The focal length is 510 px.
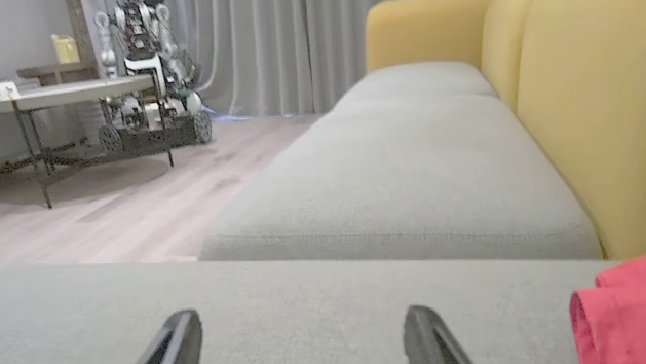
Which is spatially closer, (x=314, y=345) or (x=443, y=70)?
(x=314, y=345)

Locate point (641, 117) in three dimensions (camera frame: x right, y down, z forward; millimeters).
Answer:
(346, -70, 580)

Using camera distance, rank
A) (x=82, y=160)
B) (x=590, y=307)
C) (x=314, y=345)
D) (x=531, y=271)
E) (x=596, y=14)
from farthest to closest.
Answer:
(x=82, y=160) → (x=596, y=14) → (x=531, y=271) → (x=314, y=345) → (x=590, y=307)

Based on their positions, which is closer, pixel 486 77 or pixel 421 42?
pixel 486 77

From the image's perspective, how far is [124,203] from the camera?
2.09m

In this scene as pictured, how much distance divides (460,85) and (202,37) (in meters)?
2.53

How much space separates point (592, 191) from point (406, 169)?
0.26 meters

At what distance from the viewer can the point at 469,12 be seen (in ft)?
8.27

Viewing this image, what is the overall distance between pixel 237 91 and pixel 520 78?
2.68 meters

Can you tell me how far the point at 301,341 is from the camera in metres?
0.36

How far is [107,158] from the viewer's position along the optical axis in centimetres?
263.0

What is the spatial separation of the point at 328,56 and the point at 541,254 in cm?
317.2

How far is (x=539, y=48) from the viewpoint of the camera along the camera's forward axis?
3.937 feet

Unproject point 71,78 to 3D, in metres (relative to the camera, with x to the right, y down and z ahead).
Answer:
(-1.433, -0.588, 2.905)

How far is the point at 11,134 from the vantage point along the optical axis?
248.0cm

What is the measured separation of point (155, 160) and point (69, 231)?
1.01 metres

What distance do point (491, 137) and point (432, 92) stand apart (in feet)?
2.19

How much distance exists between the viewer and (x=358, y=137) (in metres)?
1.06

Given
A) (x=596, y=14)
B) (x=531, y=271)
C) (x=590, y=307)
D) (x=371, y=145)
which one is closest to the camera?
(x=590, y=307)

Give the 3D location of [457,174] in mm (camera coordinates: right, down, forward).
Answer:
(201, -10, 785)

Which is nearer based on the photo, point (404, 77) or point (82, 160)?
point (404, 77)

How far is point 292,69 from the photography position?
12.211ft

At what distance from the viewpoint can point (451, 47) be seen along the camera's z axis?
2.60 m
